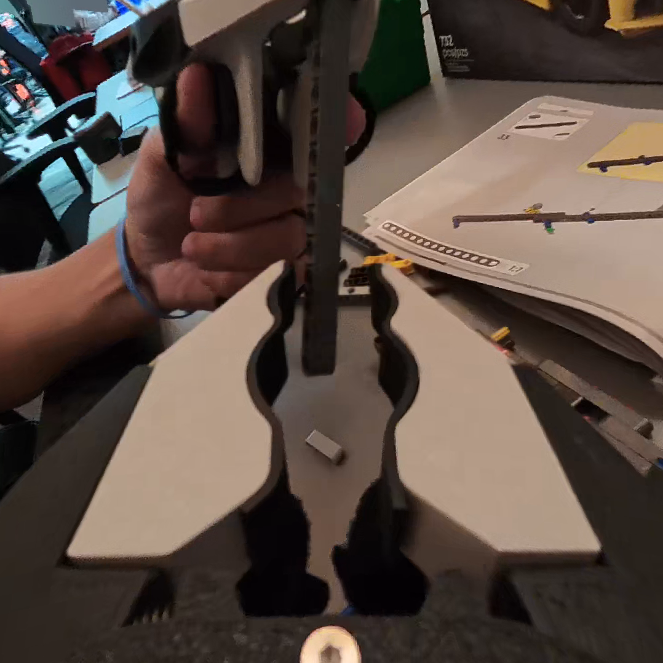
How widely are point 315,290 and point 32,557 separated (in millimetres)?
87

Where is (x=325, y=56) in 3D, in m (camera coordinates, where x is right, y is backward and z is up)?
(-0.001, -0.123, 0.070)

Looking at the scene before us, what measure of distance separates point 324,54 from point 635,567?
0.403ft

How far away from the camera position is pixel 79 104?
4.982 ft

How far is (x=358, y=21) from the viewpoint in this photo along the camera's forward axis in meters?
0.131

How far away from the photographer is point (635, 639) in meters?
0.055

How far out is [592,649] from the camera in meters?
0.055

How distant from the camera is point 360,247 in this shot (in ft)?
1.241

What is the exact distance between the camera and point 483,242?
31.5cm

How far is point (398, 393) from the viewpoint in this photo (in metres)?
0.104

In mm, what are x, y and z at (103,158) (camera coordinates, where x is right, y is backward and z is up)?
(-401, -871, 309)

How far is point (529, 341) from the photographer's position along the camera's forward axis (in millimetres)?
257

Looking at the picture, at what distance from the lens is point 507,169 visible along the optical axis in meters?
0.367

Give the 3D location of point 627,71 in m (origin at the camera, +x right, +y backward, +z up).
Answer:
(0.232, -0.377, 0.206)
